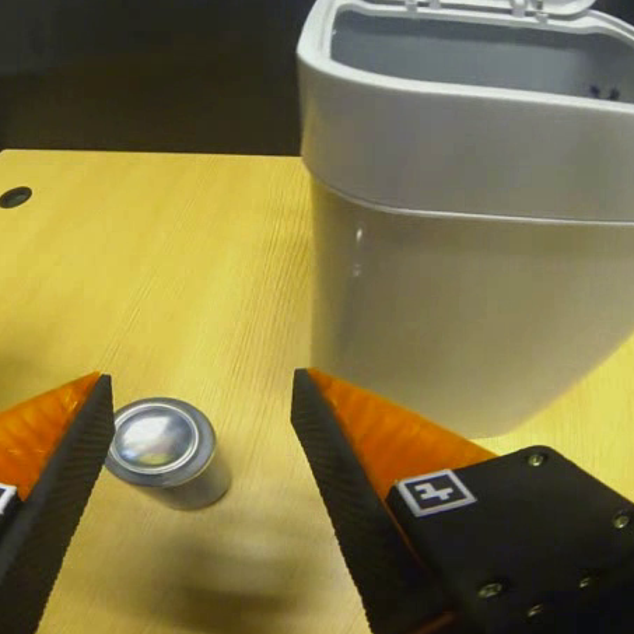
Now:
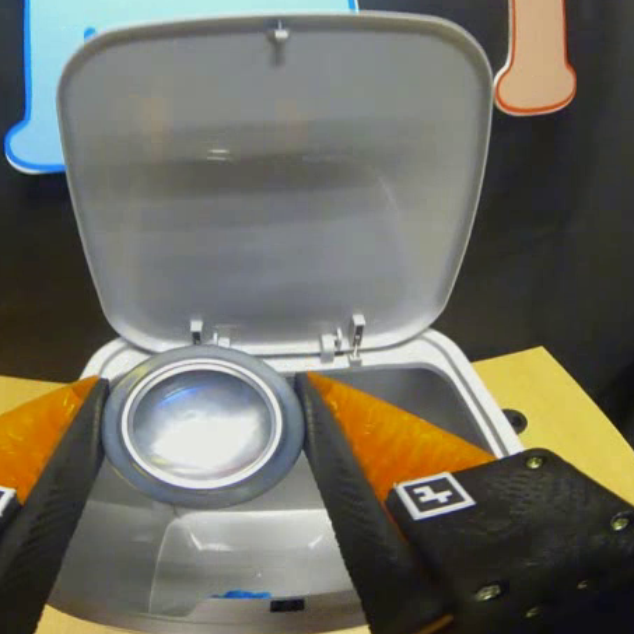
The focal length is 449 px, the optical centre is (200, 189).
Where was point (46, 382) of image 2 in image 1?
[204, 158]
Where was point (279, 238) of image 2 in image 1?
out of view
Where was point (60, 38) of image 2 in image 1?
out of view
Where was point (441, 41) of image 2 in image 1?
out of view
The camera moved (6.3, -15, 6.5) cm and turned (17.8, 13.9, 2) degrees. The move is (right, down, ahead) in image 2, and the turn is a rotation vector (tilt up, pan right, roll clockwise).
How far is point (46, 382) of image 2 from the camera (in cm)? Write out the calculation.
Match in image 1: (204, 158)
Lens distortion: too large to triangulate
Depth ≈ 53.0 cm
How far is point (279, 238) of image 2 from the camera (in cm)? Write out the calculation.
Match in image 1: out of view, so can't triangulate
Depth ≈ 19.9 cm
